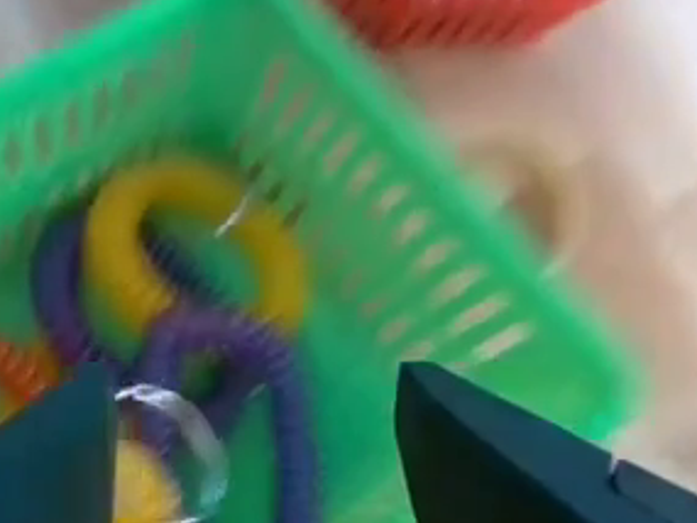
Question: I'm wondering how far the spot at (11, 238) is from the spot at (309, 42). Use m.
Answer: about 0.077m

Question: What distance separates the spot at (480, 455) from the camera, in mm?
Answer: about 85mm

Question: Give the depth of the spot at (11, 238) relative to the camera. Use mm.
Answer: about 165mm

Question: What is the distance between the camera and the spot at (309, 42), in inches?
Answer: about 6.1in

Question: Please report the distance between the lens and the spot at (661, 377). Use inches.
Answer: about 8.6in

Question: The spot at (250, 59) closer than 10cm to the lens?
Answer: no

